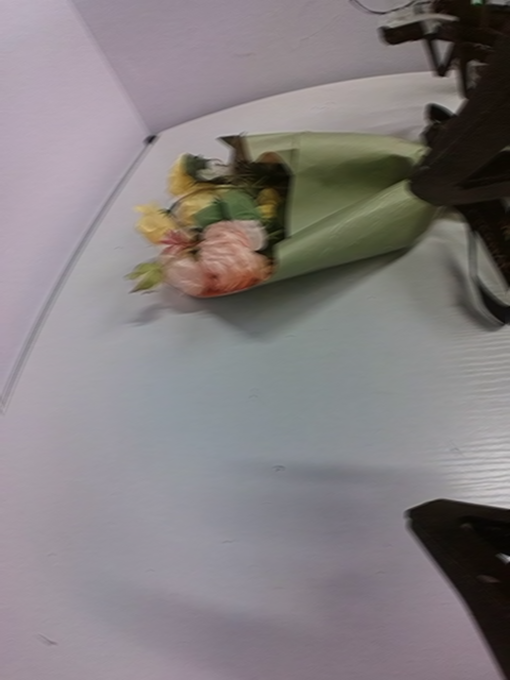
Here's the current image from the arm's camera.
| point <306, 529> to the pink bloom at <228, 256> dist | 21.7 centimeters |
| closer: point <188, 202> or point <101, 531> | point <101, 531> |
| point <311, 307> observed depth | 30.6 centimeters |
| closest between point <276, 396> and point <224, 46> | point <276, 396> |
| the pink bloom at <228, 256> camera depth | 29.5 centimeters |
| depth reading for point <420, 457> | 20.8 centimeters |
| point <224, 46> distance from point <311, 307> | 68.3 centimeters |
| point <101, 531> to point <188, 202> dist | 32.0 centimeters |
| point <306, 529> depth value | 21.0 centimeters |
